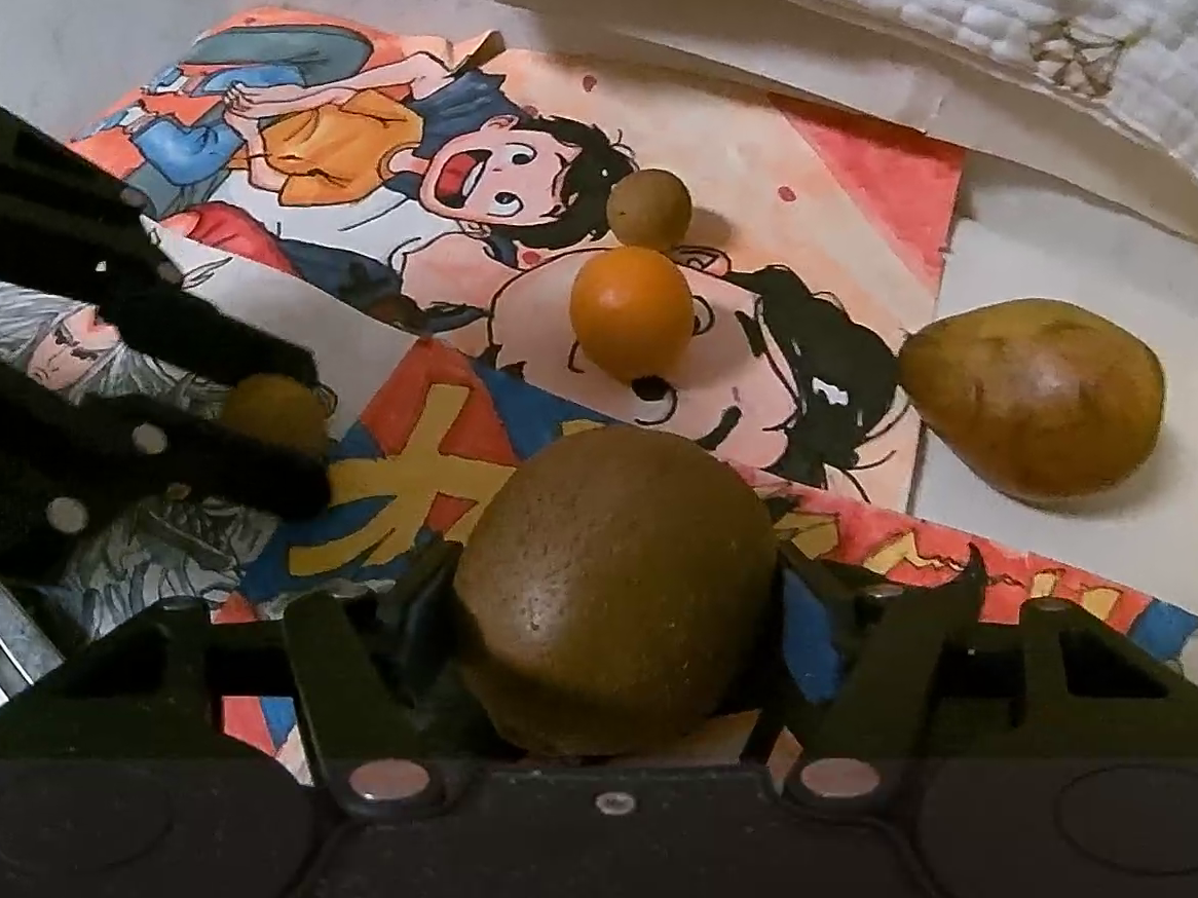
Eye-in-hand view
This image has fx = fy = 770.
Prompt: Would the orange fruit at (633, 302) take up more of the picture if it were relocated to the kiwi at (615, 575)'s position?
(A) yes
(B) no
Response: A

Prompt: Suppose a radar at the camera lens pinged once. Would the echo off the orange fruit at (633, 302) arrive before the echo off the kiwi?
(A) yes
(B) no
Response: B

